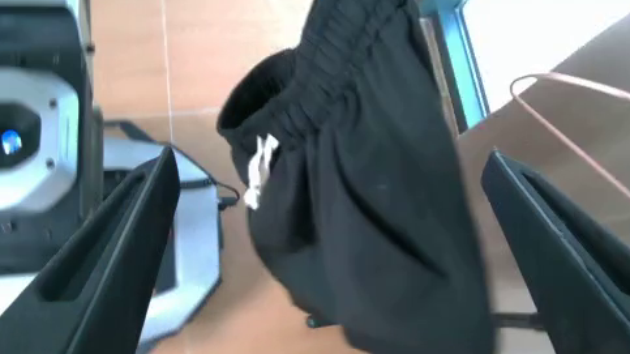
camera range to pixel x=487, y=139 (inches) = 40.5
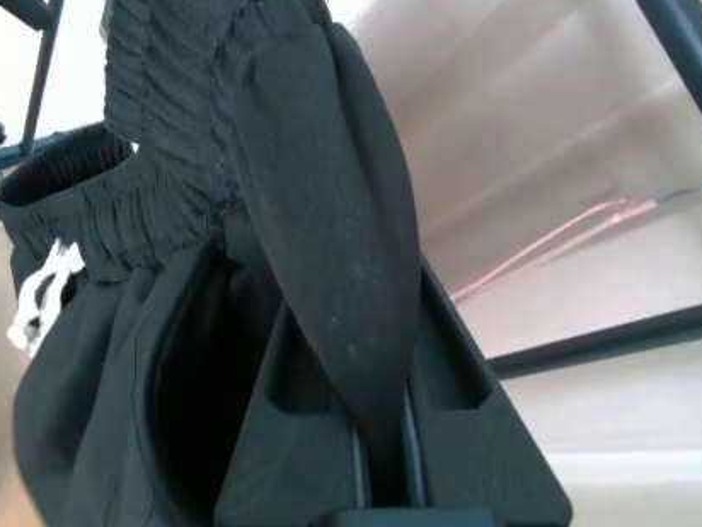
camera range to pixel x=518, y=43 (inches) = 23.2
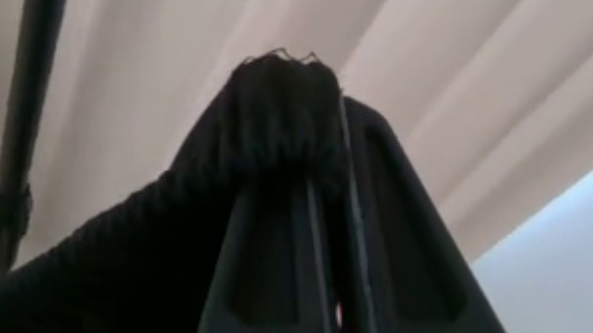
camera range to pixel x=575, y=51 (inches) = 33.3
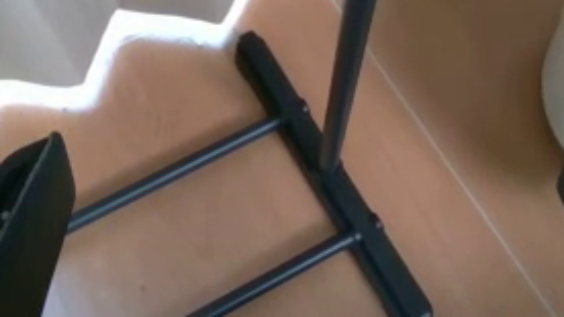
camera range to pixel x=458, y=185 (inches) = 30.6
